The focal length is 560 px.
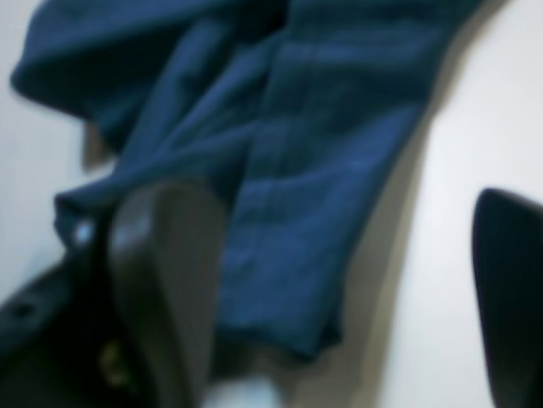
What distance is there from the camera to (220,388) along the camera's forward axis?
0.26 m

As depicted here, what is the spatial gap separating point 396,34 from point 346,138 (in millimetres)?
55

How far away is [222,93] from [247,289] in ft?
0.35

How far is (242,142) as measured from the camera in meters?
0.26

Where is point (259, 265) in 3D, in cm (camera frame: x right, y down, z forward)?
(-0.4, 2.5, 22.4)

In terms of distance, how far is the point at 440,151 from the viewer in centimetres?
24.4

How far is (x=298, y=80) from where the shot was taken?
0.825 feet

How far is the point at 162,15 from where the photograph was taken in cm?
30.9

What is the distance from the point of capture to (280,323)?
0.21 meters

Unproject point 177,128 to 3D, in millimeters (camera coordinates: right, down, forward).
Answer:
(-44, -35, 287)

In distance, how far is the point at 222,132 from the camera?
270mm

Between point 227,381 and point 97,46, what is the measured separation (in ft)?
0.63

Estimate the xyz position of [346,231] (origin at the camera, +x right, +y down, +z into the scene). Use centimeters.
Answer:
(3.0, 1.1, 21.8)

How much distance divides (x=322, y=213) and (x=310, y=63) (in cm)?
6.9

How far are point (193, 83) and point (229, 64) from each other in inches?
0.80

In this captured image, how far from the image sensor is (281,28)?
0.29m

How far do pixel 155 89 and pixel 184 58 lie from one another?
2.6cm

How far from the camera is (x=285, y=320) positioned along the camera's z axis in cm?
20.5
